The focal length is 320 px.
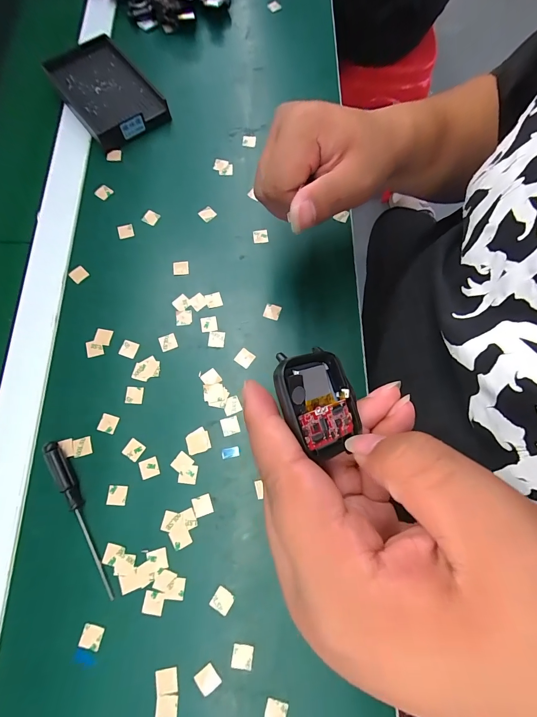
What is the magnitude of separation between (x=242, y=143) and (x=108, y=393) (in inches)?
12.65

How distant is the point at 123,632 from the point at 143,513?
0.084 meters

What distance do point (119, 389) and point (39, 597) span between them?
6.68 inches

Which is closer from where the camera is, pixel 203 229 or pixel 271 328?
pixel 271 328

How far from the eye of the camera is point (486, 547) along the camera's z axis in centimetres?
8.4

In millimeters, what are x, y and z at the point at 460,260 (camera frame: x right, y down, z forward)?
(150, -77, 253)

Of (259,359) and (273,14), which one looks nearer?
(259,359)

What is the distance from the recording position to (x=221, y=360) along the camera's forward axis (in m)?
0.308

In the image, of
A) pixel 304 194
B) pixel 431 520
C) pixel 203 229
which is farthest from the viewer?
pixel 203 229

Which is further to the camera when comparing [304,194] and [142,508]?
[142,508]

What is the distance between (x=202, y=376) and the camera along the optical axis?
0.302 m

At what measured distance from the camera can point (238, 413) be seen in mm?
294

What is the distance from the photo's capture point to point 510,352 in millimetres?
179

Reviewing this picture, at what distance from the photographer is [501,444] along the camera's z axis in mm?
182

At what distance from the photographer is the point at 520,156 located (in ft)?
0.695

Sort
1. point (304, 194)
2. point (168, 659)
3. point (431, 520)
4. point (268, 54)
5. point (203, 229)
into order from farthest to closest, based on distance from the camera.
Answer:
1. point (268, 54)
2. point (203, 229)
3. point (168, 659)
4. point (304, 194)
5. point (431, 520)

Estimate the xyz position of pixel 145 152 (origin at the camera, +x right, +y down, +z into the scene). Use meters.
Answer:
(-0.147, -0.245, 0.385)

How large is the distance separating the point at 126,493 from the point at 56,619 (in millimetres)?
99

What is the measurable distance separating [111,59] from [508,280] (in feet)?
1.632

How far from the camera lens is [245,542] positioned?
264 mm

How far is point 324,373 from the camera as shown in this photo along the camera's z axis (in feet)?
0.473

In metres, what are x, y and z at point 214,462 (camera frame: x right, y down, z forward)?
(-0.048, 0.091, 0.282)

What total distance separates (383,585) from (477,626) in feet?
0.076
